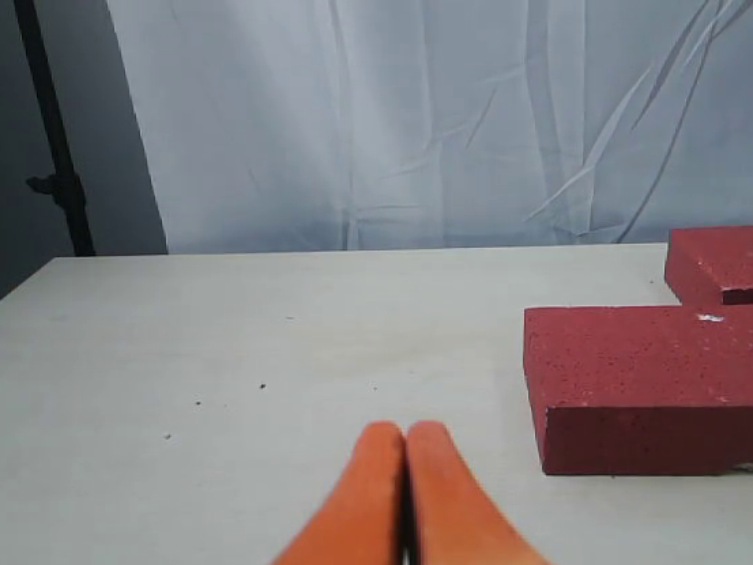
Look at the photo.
measured fingertip distance to the brick at <642, 388> = 298 millimeters
